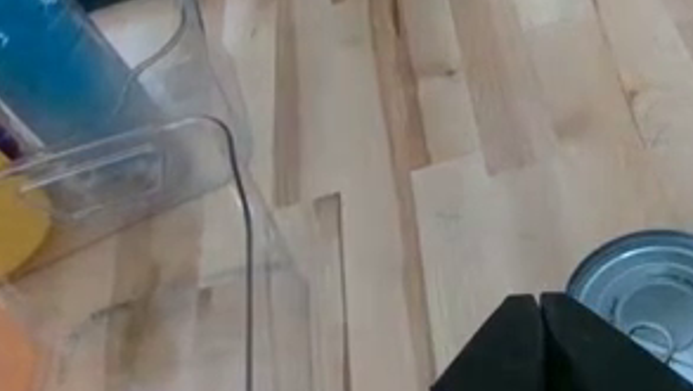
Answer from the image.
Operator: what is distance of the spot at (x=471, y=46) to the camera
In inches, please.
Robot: It's about 19.7 inches away.
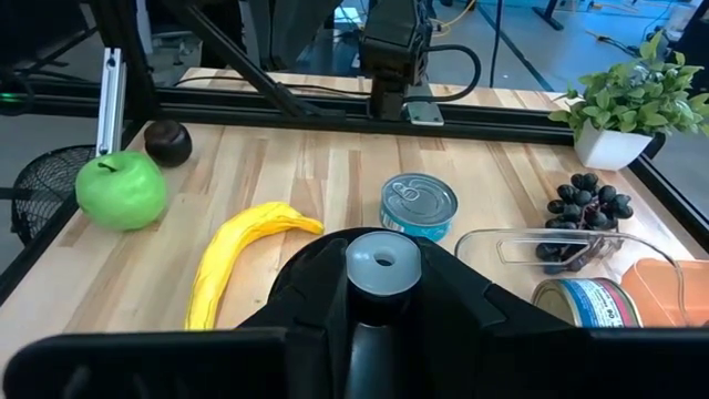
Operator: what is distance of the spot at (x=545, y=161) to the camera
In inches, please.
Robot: It's about 20.9 inches away.
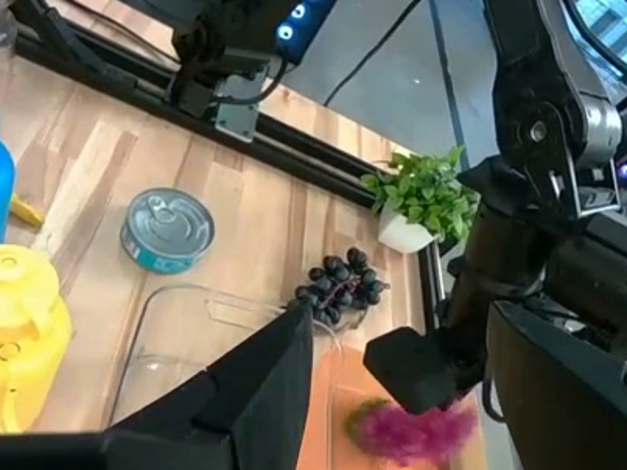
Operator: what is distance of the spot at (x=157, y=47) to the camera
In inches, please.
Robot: It's about 27.9 inches away.
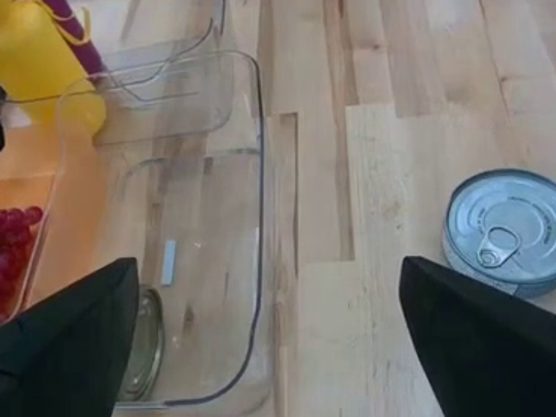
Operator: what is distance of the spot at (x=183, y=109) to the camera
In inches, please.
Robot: It's about 19.4 inches away.
